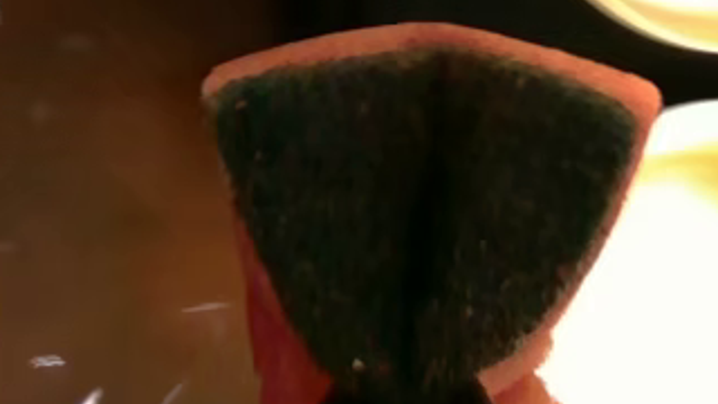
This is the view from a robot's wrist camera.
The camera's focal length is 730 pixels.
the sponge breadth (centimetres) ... 4.4
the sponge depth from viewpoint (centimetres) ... 8.5
